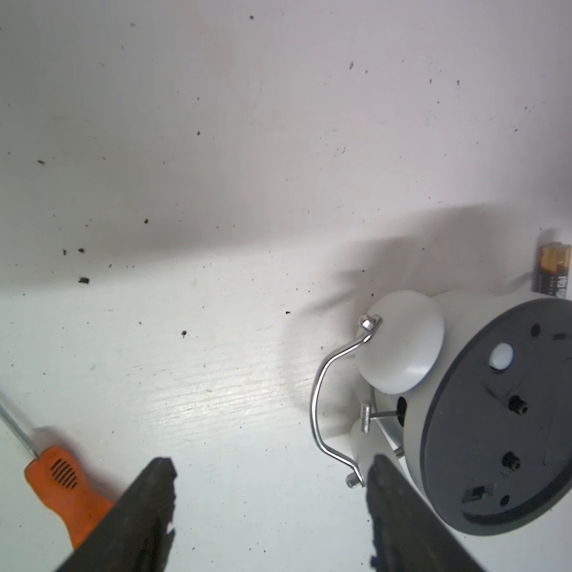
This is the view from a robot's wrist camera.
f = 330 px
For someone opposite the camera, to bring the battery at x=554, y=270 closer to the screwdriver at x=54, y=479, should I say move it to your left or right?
Right
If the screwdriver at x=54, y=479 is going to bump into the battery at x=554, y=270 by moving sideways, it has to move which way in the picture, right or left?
Right
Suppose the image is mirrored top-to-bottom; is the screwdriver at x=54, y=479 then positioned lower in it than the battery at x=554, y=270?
No
